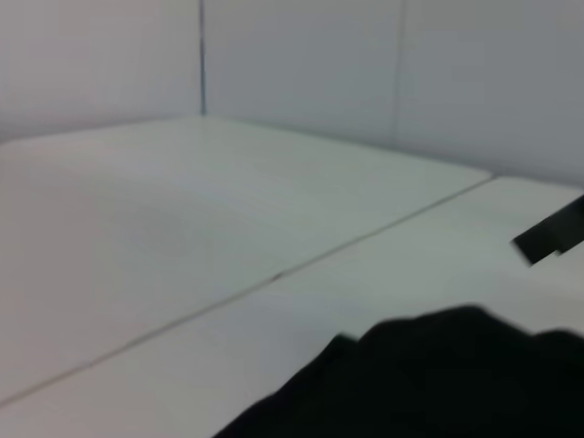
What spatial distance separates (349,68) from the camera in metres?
0.99

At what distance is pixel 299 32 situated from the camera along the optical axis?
1.03 metres

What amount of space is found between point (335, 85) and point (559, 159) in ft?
1.18

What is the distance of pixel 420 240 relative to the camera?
2.007ft

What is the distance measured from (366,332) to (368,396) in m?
0.07

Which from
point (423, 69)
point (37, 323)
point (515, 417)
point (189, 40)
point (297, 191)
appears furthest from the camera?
point (189, 40)

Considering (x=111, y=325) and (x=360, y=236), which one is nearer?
(x=111, y=325)

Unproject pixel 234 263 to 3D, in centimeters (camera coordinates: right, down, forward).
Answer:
(-4.9, 3.9, 53.7)

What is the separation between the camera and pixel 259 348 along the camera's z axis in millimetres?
409

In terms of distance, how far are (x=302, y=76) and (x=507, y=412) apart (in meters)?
0.79

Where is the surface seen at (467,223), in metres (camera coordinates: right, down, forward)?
(0.184, 0.005, 0.665)

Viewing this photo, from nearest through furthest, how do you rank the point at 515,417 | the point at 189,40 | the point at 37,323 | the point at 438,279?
the point at 515,417
the point at 37,323
the point at 438,279
the point at 189,40

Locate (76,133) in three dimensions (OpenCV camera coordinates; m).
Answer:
(-0.339, -0.135, 0.986)

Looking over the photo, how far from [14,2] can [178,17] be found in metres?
0.28

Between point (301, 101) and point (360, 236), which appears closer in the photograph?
point (360, 236)

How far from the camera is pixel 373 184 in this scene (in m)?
0.79

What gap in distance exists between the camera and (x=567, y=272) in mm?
551

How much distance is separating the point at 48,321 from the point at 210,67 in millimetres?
800

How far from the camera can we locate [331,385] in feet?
1.18

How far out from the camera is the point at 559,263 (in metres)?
0.57

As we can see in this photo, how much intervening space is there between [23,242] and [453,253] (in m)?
0.39

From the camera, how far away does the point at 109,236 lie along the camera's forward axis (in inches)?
22.99
